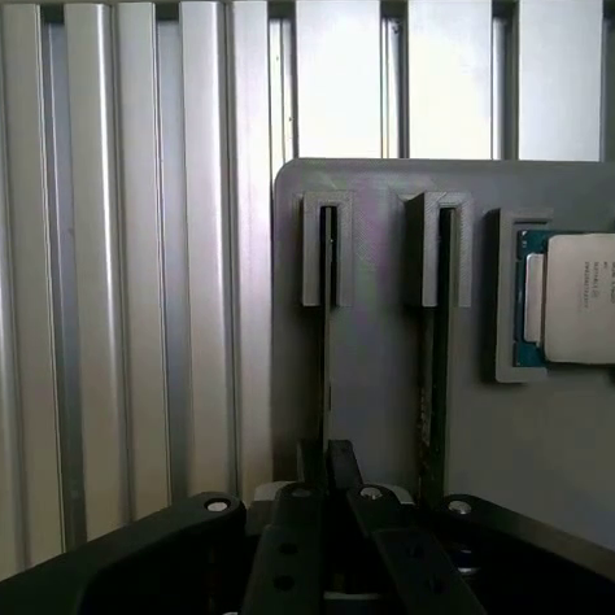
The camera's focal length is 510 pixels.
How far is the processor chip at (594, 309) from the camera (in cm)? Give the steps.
Real span ≈ 4.3 cm
Opposite edges: (594, 363), (596, 233)
Span in the image = √((596 − 594)² + (363 − 233)²) = 130 px
Depth = focal length × real span ÷ span in the image = 510 × 4.3 ÷ 130 = 16.9 cm
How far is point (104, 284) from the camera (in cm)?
18.2
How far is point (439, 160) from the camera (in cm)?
17.8
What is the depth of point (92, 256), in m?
0.18
